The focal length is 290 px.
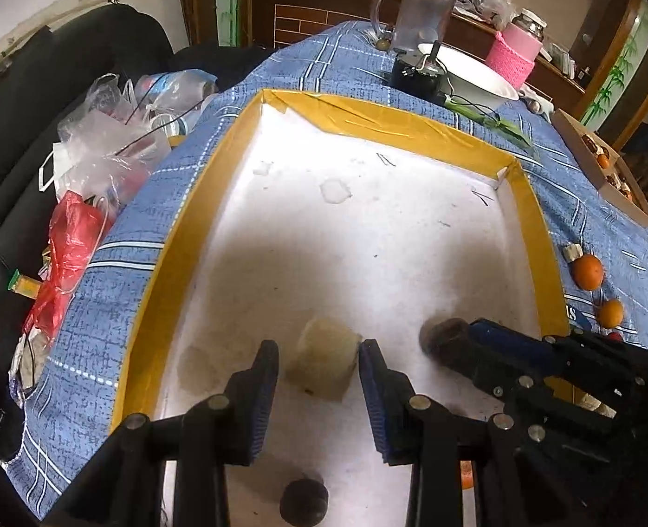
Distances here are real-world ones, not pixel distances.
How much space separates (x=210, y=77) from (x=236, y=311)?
80.7cm

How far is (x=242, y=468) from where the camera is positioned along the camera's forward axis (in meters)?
0.11

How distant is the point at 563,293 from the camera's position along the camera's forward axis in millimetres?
137

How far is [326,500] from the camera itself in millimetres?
98

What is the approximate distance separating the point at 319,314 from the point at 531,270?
160mm

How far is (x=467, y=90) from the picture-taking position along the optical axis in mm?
259

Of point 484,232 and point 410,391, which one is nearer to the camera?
point 410,391

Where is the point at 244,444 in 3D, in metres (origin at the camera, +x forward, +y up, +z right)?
(0.063, -0.048, -0.021)

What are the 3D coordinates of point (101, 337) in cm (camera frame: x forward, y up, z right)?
(11.9, -4.0, -12.3)

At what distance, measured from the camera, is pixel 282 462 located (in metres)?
0.11

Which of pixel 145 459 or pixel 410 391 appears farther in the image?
pixel 410 391

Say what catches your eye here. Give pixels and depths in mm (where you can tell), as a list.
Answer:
- pale chunk (322, 359)
- white tray (413, 136): 210 mm

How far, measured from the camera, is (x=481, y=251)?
0.19m

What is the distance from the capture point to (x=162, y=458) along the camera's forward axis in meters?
0.06

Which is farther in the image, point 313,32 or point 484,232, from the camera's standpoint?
point 313,32

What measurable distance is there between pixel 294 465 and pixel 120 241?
16.7cm

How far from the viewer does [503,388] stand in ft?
0.31

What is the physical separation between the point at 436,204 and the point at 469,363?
13.1 cm
